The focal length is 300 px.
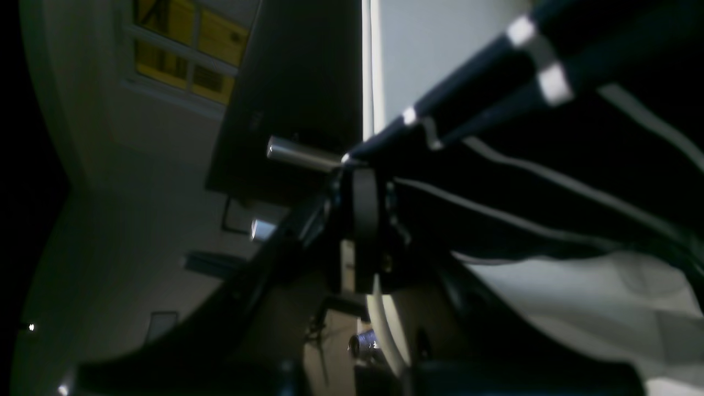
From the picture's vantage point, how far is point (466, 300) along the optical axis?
6.0 centimetres

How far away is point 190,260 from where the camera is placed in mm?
315
